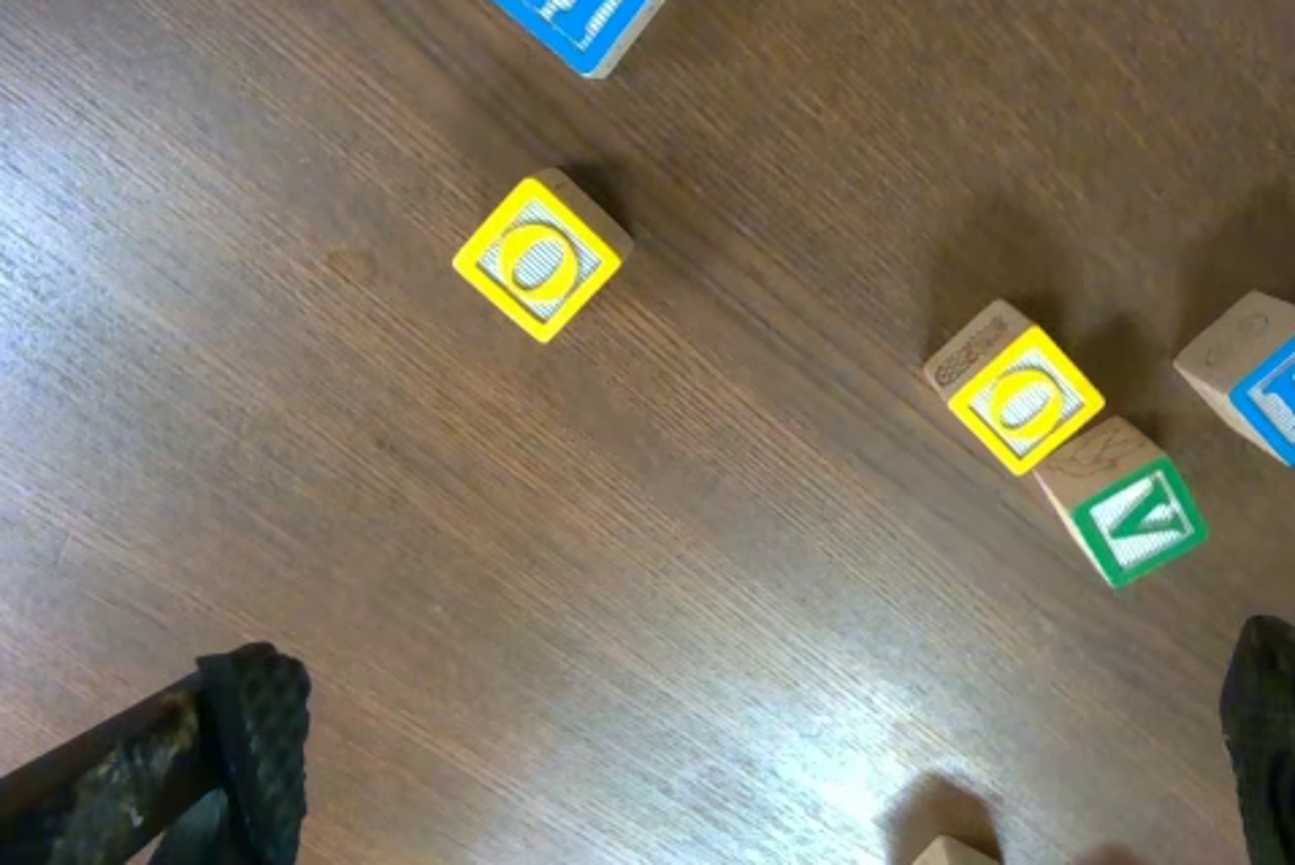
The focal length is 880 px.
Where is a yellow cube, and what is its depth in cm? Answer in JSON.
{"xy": [540, 256], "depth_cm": 21.2}
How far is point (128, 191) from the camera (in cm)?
23.6
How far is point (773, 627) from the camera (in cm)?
28.0
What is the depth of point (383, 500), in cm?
26.5
